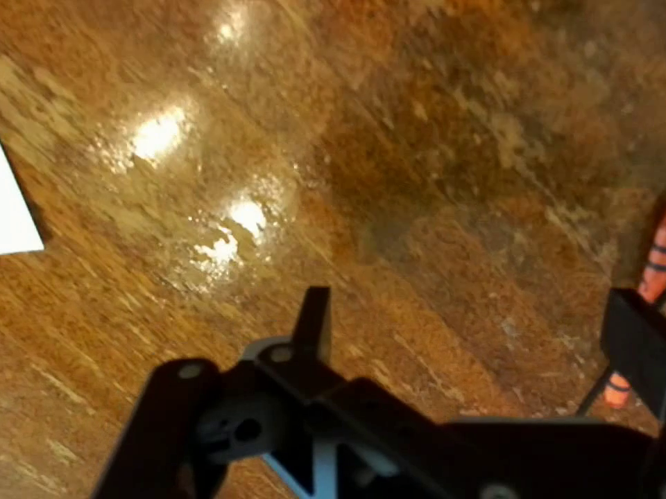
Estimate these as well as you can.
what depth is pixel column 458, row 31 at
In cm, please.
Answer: 14.5 centimeters
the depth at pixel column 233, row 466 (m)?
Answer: 0.233 meters
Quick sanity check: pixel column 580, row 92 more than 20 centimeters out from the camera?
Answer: No
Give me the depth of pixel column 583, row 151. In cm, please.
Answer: 15.5 centimeters
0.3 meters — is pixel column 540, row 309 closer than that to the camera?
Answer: Yes
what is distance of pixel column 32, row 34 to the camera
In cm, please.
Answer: 16.1 centimeters
